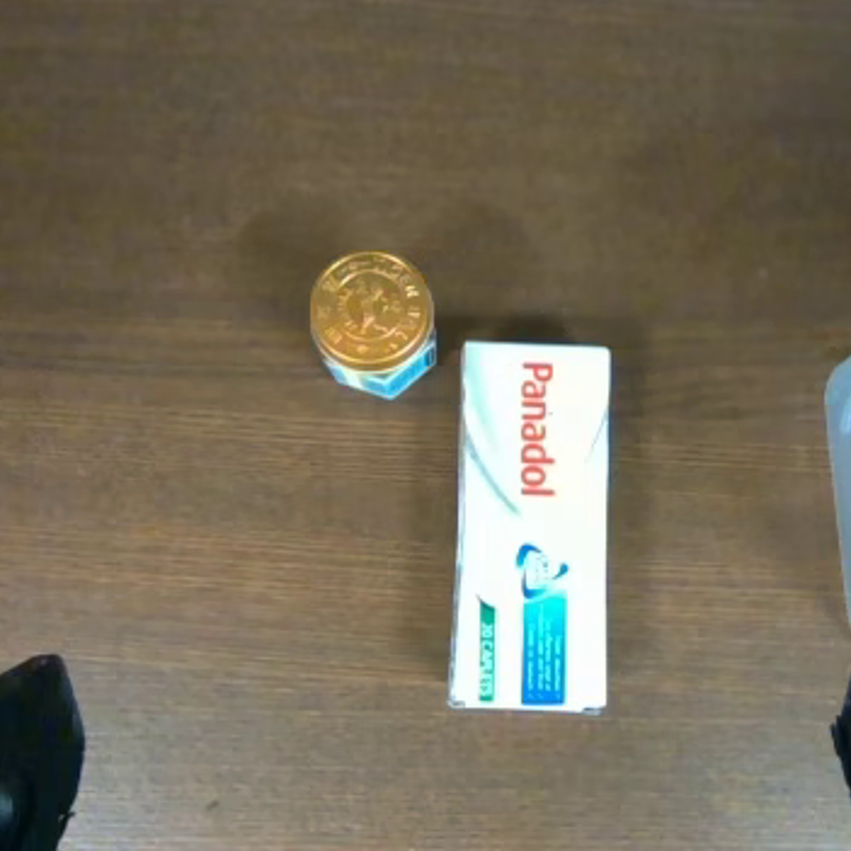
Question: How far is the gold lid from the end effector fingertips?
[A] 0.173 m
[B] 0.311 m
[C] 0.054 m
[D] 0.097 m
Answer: A

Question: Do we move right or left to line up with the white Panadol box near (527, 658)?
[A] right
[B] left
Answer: A

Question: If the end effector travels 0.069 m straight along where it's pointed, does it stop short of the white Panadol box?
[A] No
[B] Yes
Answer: B

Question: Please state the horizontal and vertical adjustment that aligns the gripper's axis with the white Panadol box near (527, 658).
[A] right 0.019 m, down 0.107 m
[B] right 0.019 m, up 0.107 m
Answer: A

